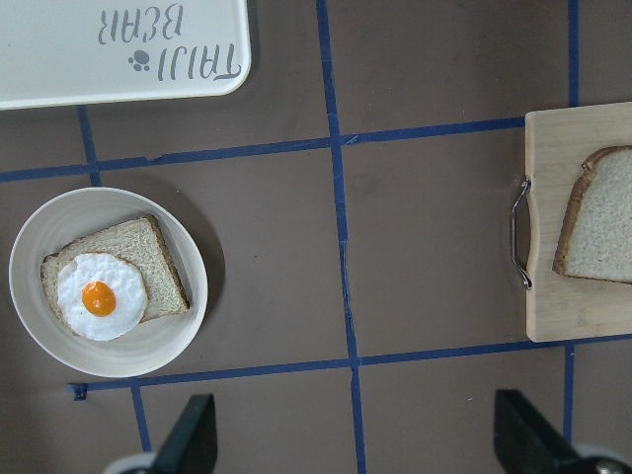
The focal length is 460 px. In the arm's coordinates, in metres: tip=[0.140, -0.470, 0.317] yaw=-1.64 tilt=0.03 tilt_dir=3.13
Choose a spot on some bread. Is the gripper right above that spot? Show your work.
Bread: pixel (595, 236)
Going straight down, the gripper lands at: (329, 249)
Error right in the picture: about 0.261 m
Error up in the picture: about 0.011 m
Picture right, in the arm's axes = (cos(yaw), sin(yaw)) = (cos(-1.64), sin(-1.64)) = (-0.069, -0.998)
Picture up, in the arm's axes = (-sin(yaw), cos(yaw)) = (0.998, -0.069)
Move = error right * picture right + error up * picture up = 0.261 * (-0.069, -0.998) + 0.011 * (0.998, -0.069) = (-0.007, -0.261) m
New position = tip + move = (0.140, -0.470) + (-0.007, -0.261) = (0.133, -0.731) m
Length of the move = sqrt((-0.007)^2 + (-0.261)^2) = 0.261 m
Lined up (within 0.02 m)? 0.261 >= 0.02, so no
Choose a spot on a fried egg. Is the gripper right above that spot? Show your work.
Fried egg: pixel (102, 293)
Going straight down, the gripper lands at: (329, 249)
Error right in the picture: about -0.228 m
Error up in the picture: about -0.035 m
Picture right, in the arm's axes = (cos(yaw), sin(yaw)) = (cos(-1.64), sin(-1.64)) = (-0.069, -0.998)
Picture up, in the arm's axes = (-sin(yaw), cos(yaw)) = (0.998, -0.069)
Move = error right * picture right + error up * picture up = -0.228 * (-0.069, -0.998) + (-0.035) * (0.998, -0.069) = (-0.019, 0.230) m
New position = tip + move = (0.140, -0.470) + (-0.019, 0.230) = (0.121, -0.240) m
Length of the move = sqrt((-0.019)^2 + 0.230^2) = 0.231 m
Lined up (within 0.02 m)? 0.231 >= 0.02, so no
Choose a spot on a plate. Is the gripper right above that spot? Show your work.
Plate: pixel (84, 211)
Going straight down, the gripper lands at: (329, 249)
Error right in the picture: about -0.243 m
Error up in the picture: about 0.047 m
Picture right, in the arm's axes = (cos(yaw), sin(yaw)) = (cos(-1.64), sin(-1.64)) = (-0.069, -0.998)
Picture up, in the arm's axes = (-sin(yaw), cos(yaw)) = (0.998, -0.069)
Move = error right * picture right + error up * picture up = -0.243 * (-0.069, -0.998) + 0.047 * (0.998, -0.069) = (0.064, 0.239) m
New position = tip + move = (0.140, -0.470) + (0.064, 0.239) = (0.204, -0.231) m
Length of the move = sqrt(0.064^2 + 0.239^2) = 0.247 m
Lined up (within 0.02 m)? 0.247 >= 0.02, so no
